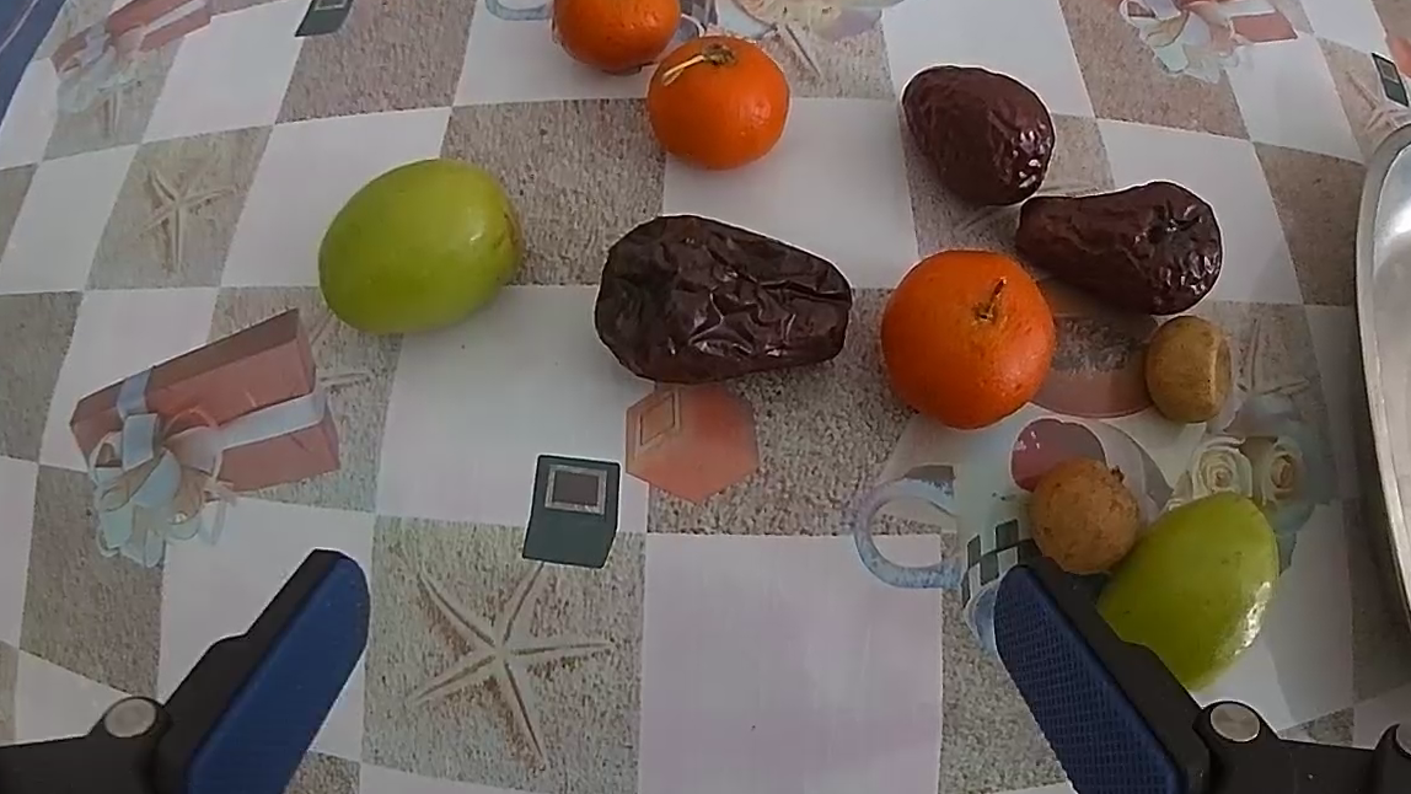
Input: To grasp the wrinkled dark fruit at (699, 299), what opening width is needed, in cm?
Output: 3.4 cm
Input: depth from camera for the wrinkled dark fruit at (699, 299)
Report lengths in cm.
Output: 15.3 cm
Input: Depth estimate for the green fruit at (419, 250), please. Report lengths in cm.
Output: 16.1 cm
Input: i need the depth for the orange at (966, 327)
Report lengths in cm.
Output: 14.8 cm
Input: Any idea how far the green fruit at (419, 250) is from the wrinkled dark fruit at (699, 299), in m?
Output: 0.064 m
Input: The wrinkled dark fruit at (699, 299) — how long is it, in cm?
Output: 5.5 cm
